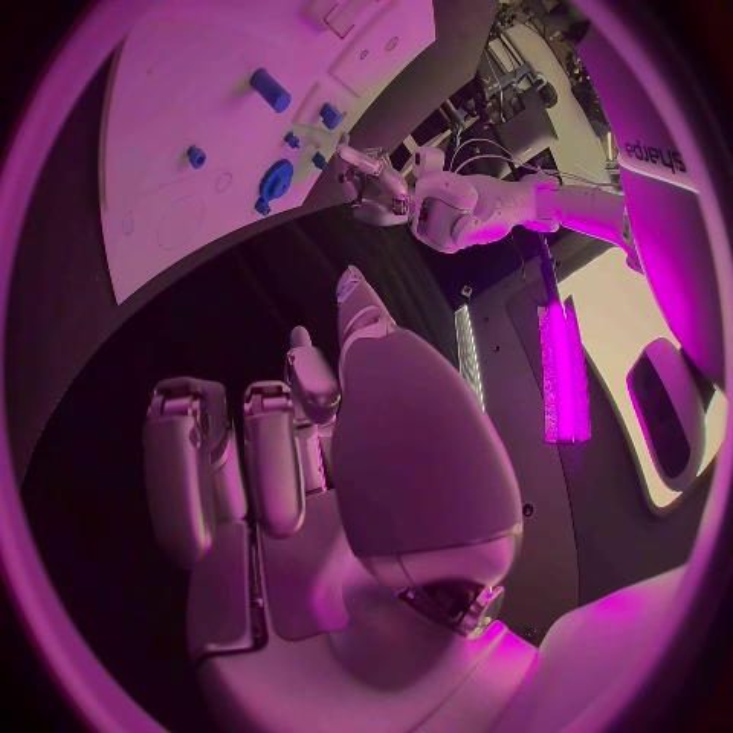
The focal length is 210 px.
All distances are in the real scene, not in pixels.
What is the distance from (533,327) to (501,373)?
549mm

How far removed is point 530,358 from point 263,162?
80.28 inches

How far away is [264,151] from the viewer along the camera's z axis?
18.6 centimetres

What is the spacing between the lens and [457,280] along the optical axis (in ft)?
9.021

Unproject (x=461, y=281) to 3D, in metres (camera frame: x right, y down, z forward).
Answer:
(1.490, -1.009, 2.733)

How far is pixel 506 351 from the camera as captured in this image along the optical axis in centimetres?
170.3

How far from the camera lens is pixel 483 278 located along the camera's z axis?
2599 millimetres

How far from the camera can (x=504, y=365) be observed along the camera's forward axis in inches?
64.26

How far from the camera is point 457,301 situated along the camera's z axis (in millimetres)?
2864

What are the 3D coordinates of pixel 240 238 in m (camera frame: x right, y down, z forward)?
(-0.219, -0.186, 0.307)

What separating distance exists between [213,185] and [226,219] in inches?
2.86

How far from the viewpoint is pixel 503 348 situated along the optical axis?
1759 millimetres

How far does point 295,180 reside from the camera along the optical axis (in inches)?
11.91

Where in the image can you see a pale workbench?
[649,329]

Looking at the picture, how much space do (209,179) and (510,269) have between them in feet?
10.913
